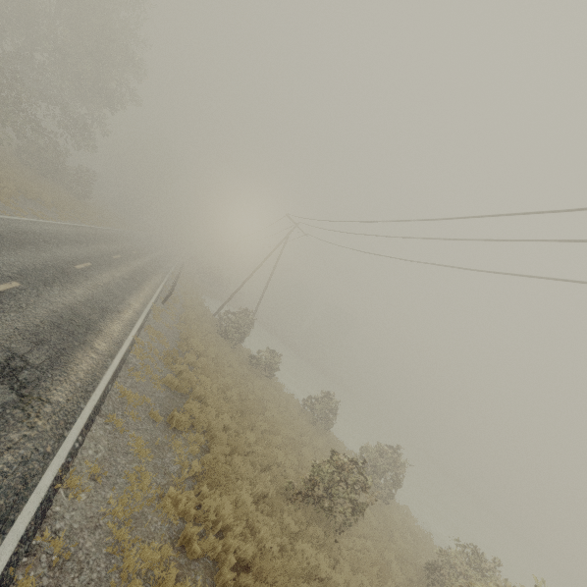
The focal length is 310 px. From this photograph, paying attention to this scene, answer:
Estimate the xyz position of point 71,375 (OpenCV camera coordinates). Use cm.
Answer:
(-548, 202, 761)

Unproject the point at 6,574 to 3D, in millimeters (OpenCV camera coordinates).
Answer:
(-3487, 3416, 3716)

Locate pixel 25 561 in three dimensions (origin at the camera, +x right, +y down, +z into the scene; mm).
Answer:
(-3507, 3507, 4002)

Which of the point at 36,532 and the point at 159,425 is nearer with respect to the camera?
the point at 36,532

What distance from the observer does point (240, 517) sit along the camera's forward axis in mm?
7535

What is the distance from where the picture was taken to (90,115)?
30962mm

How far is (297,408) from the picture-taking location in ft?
70.3

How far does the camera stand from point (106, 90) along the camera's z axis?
26.1 meters

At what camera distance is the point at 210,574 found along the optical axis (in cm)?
586

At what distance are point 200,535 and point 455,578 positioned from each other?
958cm

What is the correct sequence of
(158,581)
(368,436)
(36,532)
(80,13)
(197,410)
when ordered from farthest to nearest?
(368,436)
(80,13)
(197,410)
(158,581)
(36,532)

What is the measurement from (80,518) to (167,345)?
1013 cm

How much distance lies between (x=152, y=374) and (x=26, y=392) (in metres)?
5.08

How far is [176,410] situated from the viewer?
30.4 ft

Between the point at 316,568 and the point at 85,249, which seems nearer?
the point at 316,568

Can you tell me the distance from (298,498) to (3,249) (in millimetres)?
12861

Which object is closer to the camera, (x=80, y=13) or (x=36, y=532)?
(x=36, y=532)

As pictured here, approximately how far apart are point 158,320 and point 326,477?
39.2ft

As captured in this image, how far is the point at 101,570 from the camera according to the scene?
4592mm

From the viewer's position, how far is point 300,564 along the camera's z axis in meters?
7.52

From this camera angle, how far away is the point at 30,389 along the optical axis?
632 cm

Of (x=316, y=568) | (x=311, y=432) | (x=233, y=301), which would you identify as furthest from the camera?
(x=233, y=301)
